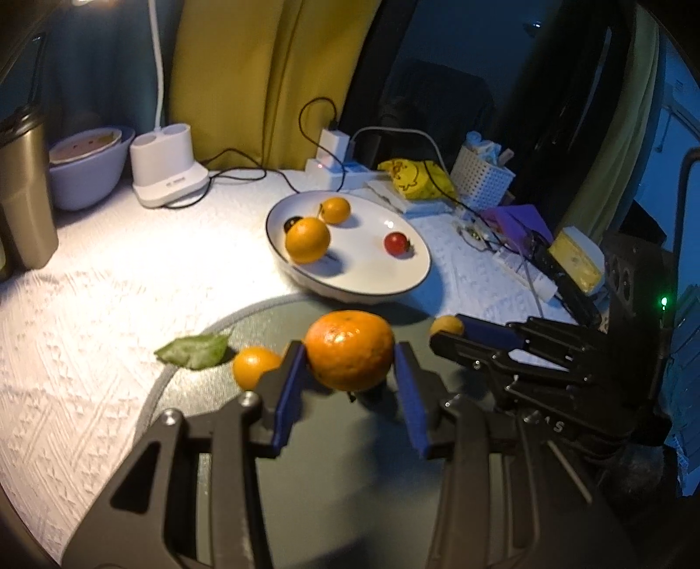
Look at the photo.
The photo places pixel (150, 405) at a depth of 0.12 meters.
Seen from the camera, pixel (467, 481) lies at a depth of 0.04 meters.
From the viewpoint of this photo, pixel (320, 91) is 0.32 meters away.
